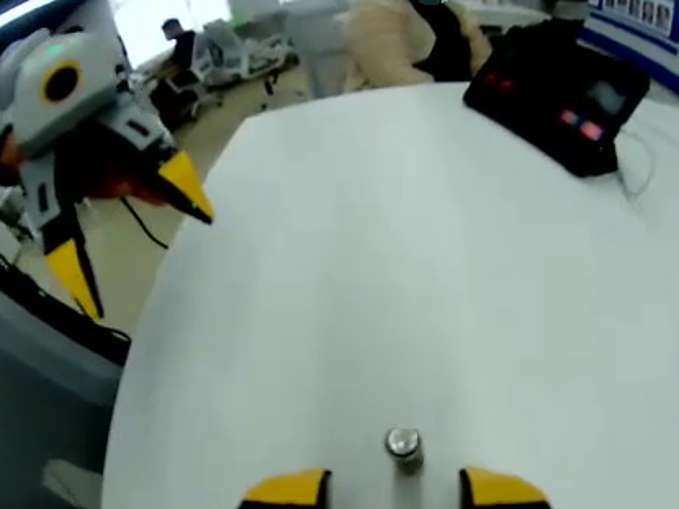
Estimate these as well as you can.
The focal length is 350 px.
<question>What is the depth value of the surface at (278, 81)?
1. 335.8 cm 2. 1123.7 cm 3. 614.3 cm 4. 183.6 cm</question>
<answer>1. 335.8 cm</answer>
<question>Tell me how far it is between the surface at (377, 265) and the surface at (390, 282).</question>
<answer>1.9 cm</answer>
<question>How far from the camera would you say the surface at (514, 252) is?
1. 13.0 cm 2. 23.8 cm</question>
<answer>2. 23.8 cm</answer>
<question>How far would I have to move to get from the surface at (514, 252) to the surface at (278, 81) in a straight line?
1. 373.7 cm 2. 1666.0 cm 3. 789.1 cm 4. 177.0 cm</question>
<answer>1. 373.7 cm</answer>
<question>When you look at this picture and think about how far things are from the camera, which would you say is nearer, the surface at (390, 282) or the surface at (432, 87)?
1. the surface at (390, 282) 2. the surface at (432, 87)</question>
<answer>1. the surface at (390, 282)</answer>
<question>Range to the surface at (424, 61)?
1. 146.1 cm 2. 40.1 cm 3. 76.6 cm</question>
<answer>3. 76.6 cm</answer>
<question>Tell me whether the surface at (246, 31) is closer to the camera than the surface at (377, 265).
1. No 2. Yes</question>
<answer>1. No</answer>
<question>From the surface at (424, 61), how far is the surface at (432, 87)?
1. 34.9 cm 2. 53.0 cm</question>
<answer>1. 34.9 cm</answer>
